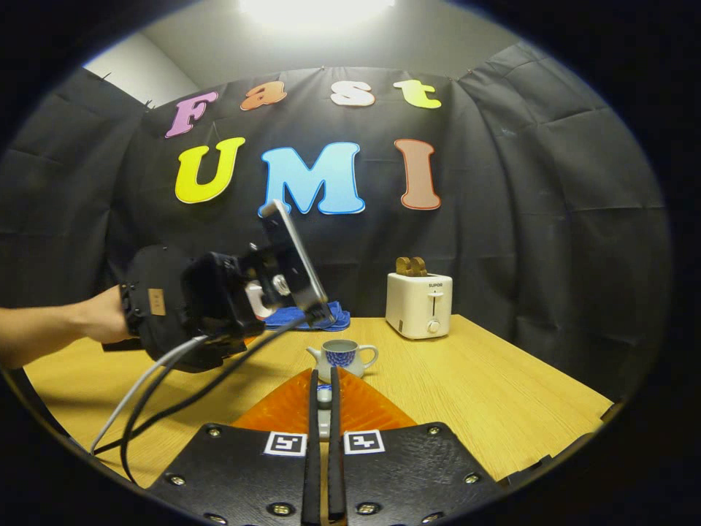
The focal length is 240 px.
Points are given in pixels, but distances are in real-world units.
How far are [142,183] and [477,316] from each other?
1.475 m

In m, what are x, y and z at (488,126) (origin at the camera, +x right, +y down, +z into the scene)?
(0.594, -0.632, 0.678)

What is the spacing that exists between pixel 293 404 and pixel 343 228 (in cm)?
67.5

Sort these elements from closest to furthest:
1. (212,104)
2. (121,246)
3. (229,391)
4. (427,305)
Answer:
(229,391)
(427,305)
(121,246)
(212,104)

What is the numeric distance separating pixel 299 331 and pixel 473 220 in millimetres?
716

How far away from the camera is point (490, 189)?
0.717 m

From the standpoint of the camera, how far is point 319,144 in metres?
0.733

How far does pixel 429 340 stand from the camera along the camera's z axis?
0.515 m

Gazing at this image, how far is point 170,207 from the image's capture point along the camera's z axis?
0.676m

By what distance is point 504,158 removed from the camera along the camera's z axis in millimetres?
659

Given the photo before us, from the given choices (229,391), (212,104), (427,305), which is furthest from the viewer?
(212,104)

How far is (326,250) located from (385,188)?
0.305 meters

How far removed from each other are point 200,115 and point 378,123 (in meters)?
0.809

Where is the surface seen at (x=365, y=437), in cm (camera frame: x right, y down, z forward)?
(0.8, 7.1, 6.2)

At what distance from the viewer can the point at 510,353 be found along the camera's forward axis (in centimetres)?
37.8

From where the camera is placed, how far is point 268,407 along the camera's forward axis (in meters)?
0.086

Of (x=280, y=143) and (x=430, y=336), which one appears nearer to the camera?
(x=430, y=336)

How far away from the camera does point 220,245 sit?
710 mm

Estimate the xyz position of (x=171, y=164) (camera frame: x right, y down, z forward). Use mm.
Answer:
(-720, -476, 672)

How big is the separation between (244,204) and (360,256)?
0.436 m

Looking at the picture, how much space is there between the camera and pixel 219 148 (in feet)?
2.298

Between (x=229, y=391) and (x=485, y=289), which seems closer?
(x=229, y=391)
